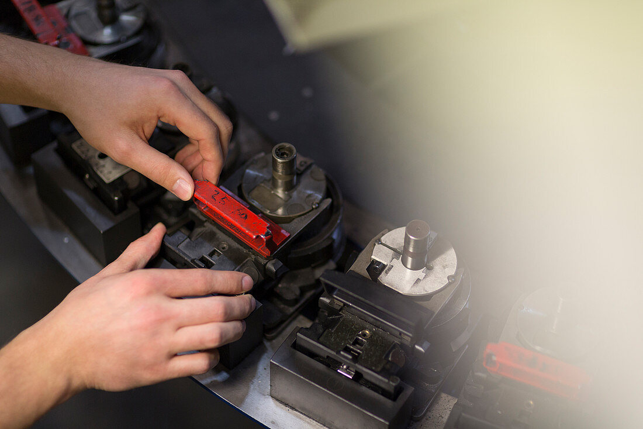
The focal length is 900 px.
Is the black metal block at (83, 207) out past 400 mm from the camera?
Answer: yes
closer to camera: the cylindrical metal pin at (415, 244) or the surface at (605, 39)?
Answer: the cylindrical metal pin at (415, 244)
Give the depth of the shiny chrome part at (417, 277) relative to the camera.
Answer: ~70.1 cm
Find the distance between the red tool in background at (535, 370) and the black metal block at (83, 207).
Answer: ~40.9 cm
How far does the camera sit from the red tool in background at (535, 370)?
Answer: ~65.9 cm
